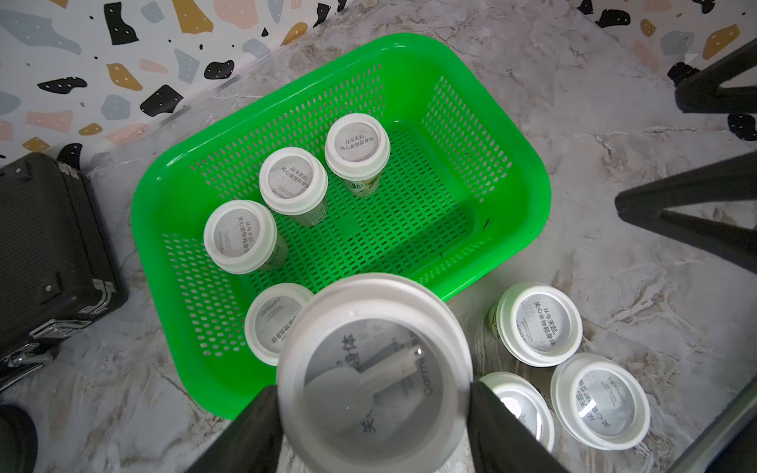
If this image were projected onto a see-through screen, is the black case at column 61, row 288 on the left or right for viewers behind the screen?
Answer:
right
Is a small leftward camera yaw a good way to centre the black case at column 61, row 288?
Answer:
yes
